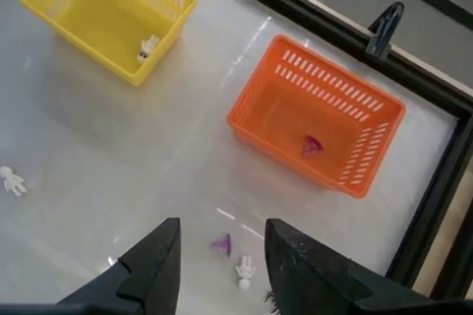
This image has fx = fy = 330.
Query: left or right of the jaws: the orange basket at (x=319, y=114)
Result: Right.
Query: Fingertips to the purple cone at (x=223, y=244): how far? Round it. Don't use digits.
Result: Twenty-five centimetres.
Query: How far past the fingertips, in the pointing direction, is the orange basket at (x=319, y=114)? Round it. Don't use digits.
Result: Twenty-nine centimetres.
